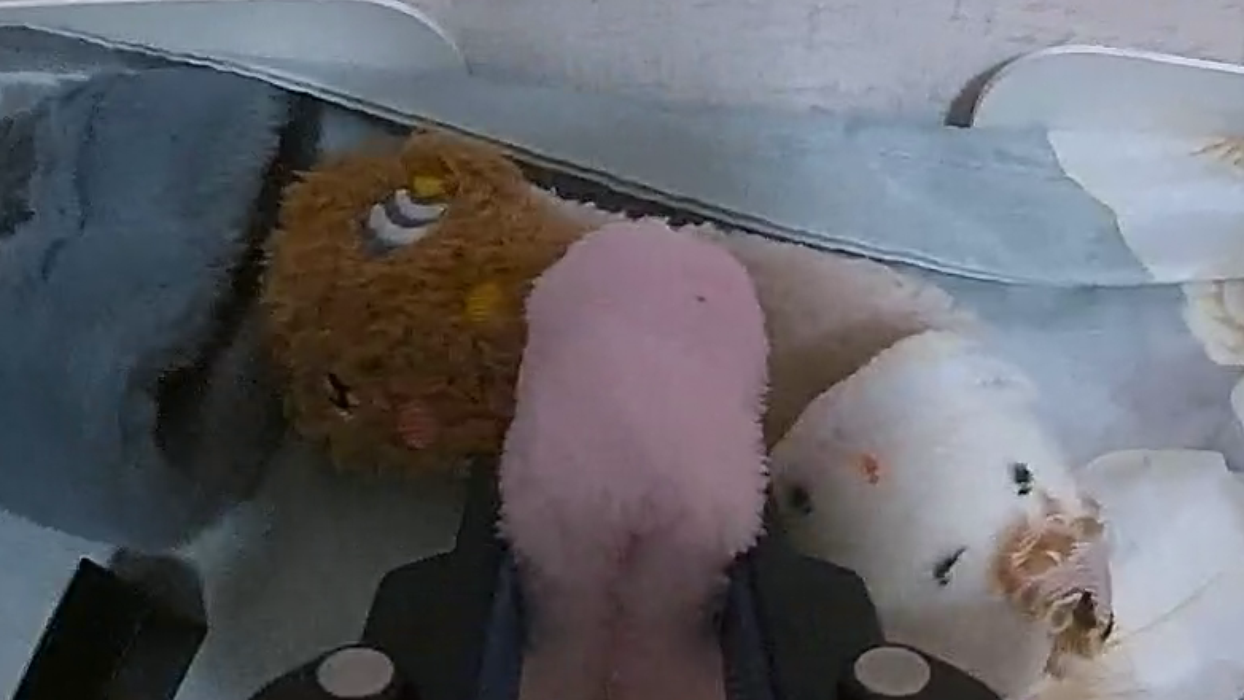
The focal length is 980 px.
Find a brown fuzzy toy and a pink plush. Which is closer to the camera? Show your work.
Brown fuzzy toy: at (406, 261), depth ~ 15.0 cm
Pink plush: at (635, 433), depth ~ 10.1 cm
Comparison: 10.1 < 15.0
Closer to the camera: pink plush
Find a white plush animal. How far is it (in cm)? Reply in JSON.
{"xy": [980, 533], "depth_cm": 10.8}
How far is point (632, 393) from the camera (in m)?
0.104
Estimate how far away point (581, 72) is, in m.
0.194
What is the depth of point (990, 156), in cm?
17.9
